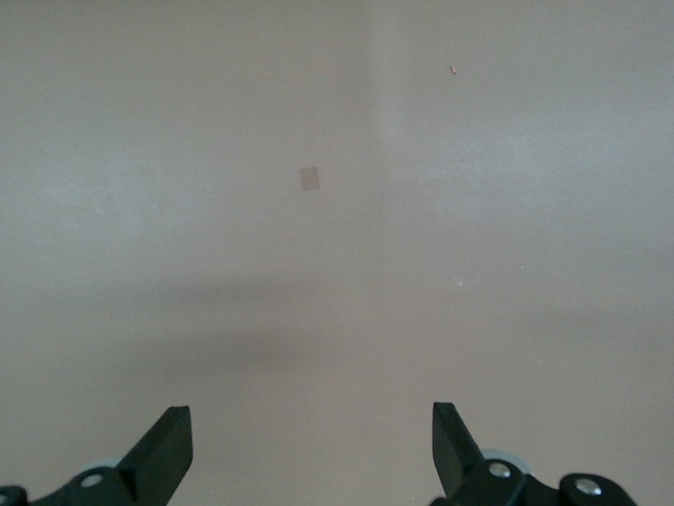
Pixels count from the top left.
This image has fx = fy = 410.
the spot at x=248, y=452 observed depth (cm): 58.9
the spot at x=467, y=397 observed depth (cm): 56.6
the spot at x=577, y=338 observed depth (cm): 55.2
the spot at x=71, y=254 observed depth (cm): 57.2
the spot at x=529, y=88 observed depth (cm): 52.5
